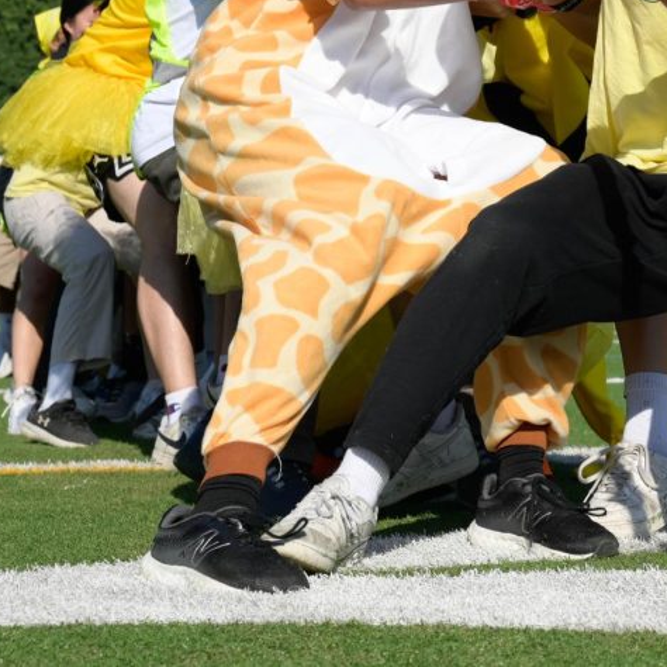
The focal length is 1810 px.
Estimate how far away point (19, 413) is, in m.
5.992
